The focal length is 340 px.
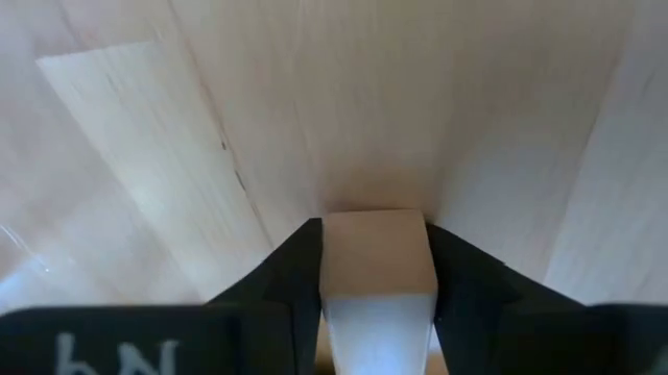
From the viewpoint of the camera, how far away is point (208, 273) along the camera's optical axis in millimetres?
116

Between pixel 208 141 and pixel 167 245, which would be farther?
pixel 167 245

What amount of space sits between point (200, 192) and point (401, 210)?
5.6cm

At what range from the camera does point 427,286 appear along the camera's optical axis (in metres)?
0.078

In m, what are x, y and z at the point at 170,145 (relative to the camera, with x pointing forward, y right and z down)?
(0.090, -0.043, -0.011)

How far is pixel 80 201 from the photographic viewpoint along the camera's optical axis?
10.2 cm

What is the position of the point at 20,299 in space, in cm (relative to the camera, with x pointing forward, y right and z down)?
(14.6, -13.7, 5.0)

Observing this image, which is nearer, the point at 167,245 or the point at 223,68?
the point at 223,68

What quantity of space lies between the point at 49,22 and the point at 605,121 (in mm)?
133

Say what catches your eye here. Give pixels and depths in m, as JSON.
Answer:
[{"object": "tan block", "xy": [377, 250], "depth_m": 0.084}]

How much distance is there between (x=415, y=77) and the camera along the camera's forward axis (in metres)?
0.070

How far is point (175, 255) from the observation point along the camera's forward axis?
0.368ft

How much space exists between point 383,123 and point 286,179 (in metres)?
0.030

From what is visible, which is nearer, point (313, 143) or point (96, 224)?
point (313, 143)

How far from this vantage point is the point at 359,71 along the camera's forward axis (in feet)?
0.232

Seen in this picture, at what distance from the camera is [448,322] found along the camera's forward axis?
3.08 inches

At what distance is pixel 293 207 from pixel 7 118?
0.288 ft

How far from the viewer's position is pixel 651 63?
0.227ft
